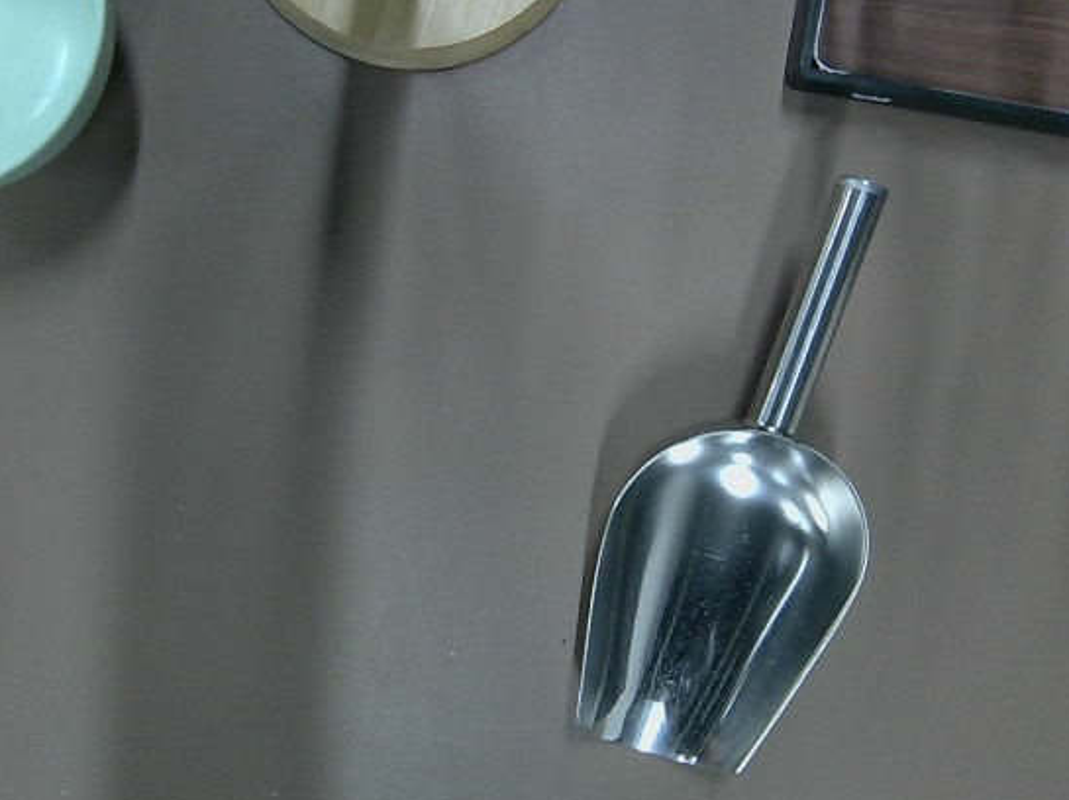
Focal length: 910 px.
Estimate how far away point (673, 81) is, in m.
0.371
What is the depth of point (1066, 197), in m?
0.377
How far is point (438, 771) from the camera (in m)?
0.377
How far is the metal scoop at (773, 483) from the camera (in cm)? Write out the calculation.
True span ≈ 7.6 cm
Edges: (697, 433), (866, 544)
Span in the image = √((866 − 697)² + (544 − 433)²) = 202 px
Distance from the camera = focal length × true span / span in the image = 910 × 7.6 / 202 = 34.2 cm
